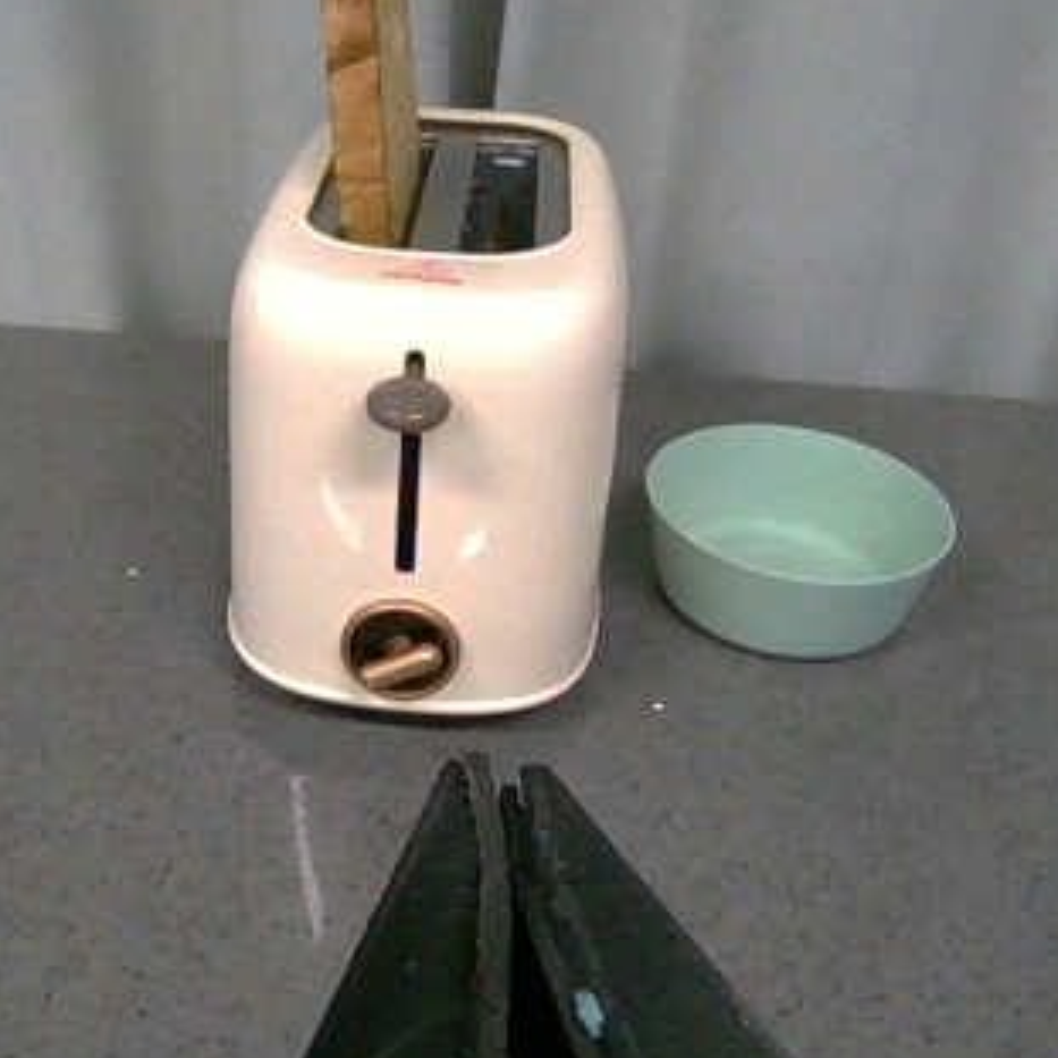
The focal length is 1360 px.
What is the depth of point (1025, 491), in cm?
65.1
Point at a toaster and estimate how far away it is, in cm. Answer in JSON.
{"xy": [423, 386], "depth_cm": 38.6}
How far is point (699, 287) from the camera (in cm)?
72.6
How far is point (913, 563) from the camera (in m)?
0.53
